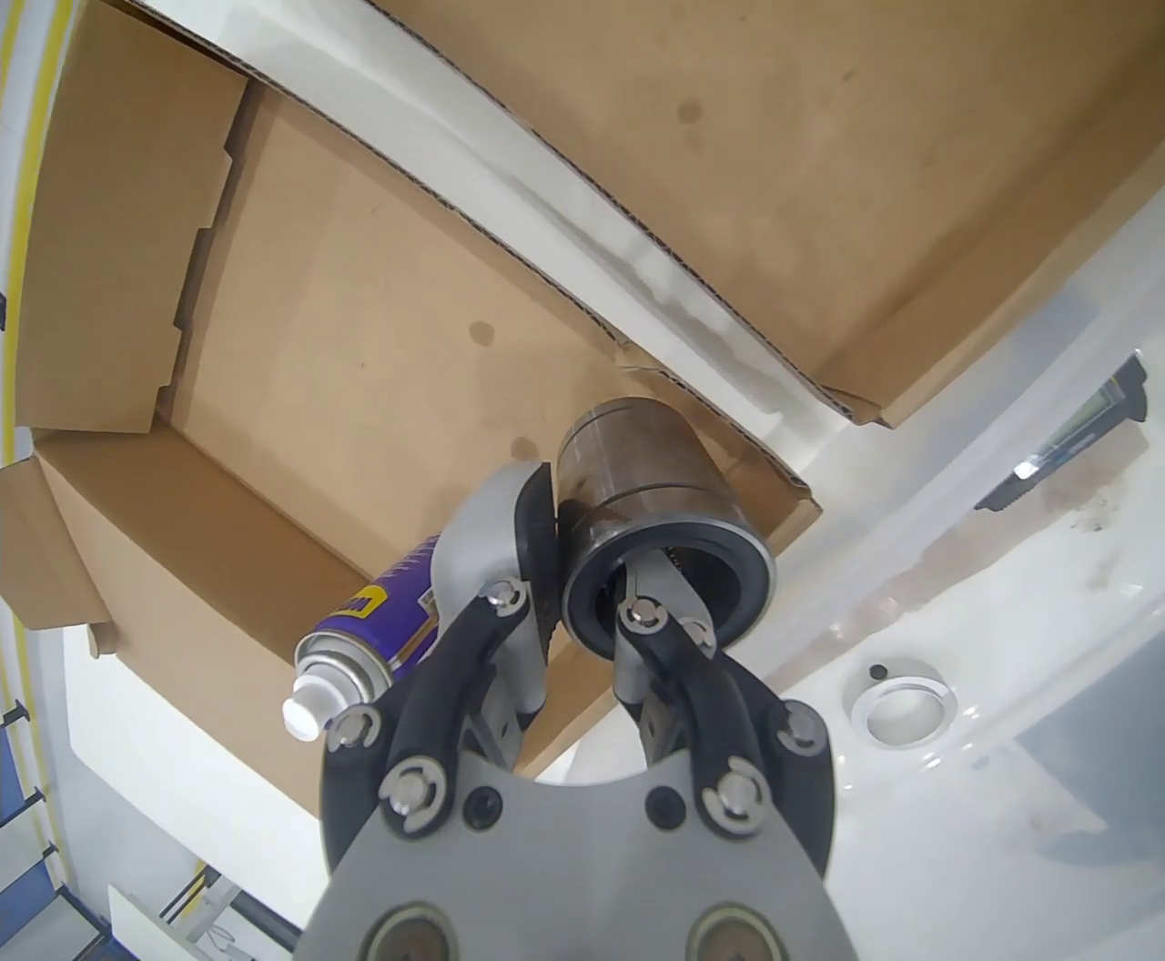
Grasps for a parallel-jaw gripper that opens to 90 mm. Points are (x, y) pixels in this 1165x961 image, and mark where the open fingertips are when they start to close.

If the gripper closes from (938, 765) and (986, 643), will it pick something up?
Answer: No

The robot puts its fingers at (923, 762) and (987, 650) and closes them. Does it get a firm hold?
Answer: No

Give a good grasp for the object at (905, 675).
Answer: [[828, 724], [967, 674]]

